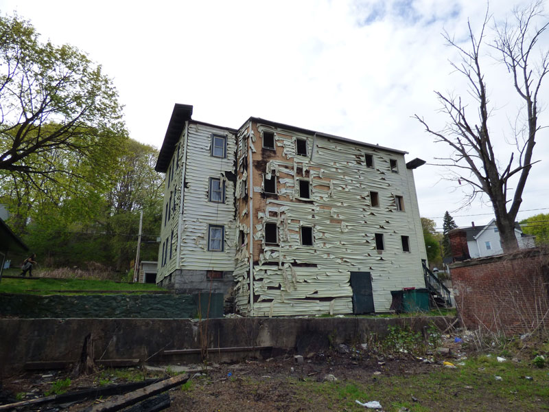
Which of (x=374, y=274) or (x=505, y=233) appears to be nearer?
(x=505, y=233)

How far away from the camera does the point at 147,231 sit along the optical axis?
3238 centimetres

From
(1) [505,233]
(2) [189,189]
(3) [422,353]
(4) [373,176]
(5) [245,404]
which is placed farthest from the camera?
(4) [373,176]

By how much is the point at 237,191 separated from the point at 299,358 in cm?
1134

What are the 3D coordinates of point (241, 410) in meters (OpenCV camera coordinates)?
(-0.56, 3.44, 5.22)

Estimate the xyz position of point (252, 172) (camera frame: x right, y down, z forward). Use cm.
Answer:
(-120, -185, 1725)

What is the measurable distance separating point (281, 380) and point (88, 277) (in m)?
22.7

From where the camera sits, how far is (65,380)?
20.1 feet

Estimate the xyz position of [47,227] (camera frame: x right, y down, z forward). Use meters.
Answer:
(-11.87, 1.13, 16.20)

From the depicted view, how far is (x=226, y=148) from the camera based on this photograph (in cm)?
1942

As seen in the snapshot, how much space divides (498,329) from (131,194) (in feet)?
111

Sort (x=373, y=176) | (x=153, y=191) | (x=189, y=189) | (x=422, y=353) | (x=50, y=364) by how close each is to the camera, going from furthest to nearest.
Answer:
(x=153, y=191) → (x=373, y=176) → (x=189, y=189) → (x=422, y=353) → (x=50, y=364)

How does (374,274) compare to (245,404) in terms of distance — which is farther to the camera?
(374,274)

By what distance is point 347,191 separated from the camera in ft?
64.3

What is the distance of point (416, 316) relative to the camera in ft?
38.4

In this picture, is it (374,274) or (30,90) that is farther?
(374,274)

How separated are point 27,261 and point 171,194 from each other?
8.78 m

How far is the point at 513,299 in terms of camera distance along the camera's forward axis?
1014cm

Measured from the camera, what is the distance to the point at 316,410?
519 centimetres

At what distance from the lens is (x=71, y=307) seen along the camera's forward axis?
11086 mm

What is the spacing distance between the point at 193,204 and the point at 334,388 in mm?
12993

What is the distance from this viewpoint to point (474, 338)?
9992 mm

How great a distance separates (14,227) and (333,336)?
18.6 m
